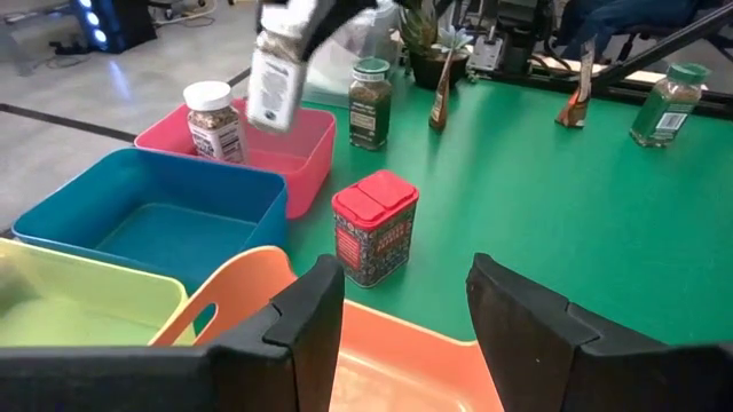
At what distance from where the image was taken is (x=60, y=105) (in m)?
2.658

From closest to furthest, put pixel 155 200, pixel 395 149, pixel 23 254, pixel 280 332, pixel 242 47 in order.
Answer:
pixel 280 332
pixel 23 254
pixel 155 200
pixel 395 149
pixel 242 47

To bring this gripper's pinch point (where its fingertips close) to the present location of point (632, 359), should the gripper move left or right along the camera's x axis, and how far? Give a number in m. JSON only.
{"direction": "right", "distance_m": 0.023}

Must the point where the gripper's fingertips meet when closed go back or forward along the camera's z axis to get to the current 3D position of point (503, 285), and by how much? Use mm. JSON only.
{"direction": "back", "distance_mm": 27}

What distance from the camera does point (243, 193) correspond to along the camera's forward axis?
1.259 ft

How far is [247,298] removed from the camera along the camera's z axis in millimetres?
271

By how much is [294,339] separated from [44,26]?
4608 mm

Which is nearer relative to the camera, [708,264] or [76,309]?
[76,309]

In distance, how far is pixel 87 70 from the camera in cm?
314.7

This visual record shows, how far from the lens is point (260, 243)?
32.4 centimetres

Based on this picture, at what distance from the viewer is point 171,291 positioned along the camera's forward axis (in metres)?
0.273

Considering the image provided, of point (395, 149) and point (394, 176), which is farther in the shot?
point (395, 149)

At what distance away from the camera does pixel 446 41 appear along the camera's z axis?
0.627 meters

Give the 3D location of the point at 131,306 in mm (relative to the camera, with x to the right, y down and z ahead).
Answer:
(-198, 79, 306)

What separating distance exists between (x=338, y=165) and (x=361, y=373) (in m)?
0.288

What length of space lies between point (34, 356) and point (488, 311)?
0.266 ft

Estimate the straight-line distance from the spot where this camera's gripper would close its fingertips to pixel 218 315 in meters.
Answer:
0.187

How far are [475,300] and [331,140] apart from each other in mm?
379

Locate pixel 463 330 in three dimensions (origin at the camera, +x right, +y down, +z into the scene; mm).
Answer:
(80, 103, 319)

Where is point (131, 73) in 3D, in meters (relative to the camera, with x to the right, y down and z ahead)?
(-2.002, -1.149, 3.086)

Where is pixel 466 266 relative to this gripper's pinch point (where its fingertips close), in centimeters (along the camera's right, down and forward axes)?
(8.7, 3.6, 26.3)

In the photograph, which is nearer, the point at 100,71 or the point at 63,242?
the point at 63,242

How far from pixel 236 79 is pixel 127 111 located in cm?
81.2

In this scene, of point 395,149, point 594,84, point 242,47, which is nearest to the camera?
point 395,149

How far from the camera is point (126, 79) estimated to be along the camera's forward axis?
3008 millimetres

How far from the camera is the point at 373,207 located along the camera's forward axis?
30.1cm

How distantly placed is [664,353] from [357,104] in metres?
0.467
